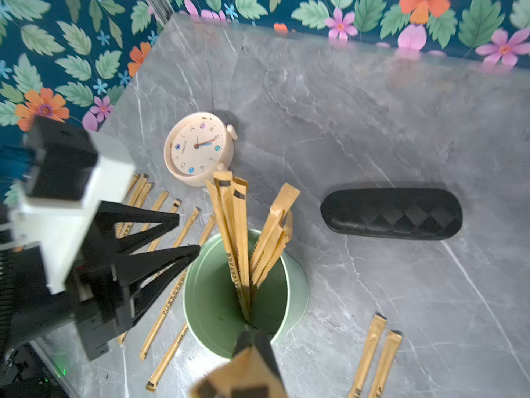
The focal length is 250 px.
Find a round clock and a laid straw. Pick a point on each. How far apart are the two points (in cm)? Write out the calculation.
Round clock: pixel (199, 150), depth ≈ 44.2 cm
Laid straw: pixel (209, 225), depth ≈ 42.0 cm
Difference across the image ≈ 12.5 cm
Depth difference = 44.2 − 42.0 = 2.2 cm
Total distance = √(difference across the image² + depth difference²) = √(12.5² + 2.2²) = 12.7 cm
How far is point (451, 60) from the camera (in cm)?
38.5
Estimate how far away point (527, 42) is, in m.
0.322
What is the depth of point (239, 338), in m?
0.108
